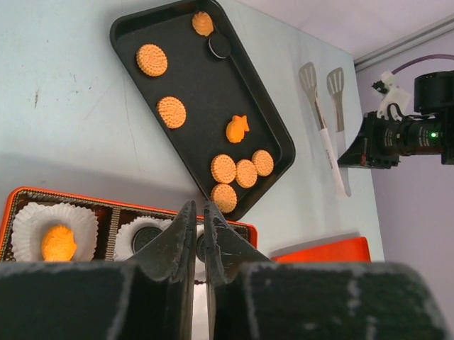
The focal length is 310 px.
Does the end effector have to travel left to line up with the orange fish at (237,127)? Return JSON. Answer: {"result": false}
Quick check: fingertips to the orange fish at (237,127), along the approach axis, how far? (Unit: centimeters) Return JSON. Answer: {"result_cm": 30.9}
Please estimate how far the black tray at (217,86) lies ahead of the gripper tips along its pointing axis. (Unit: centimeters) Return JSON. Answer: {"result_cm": 37.0}
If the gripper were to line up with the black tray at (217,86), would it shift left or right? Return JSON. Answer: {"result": "right"}
